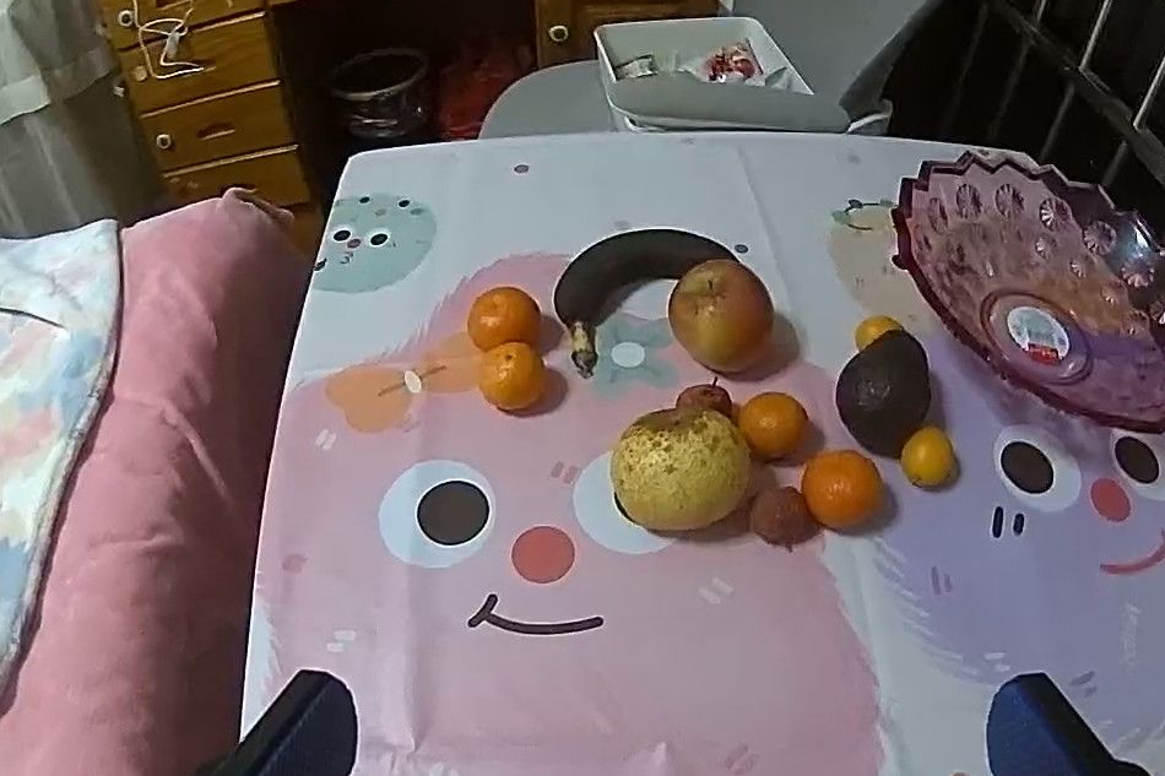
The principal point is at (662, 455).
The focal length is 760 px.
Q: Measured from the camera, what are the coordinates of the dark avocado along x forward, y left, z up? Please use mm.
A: (419, -129, 48)
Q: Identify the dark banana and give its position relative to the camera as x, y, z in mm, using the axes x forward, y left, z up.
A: (492, 31, 137)
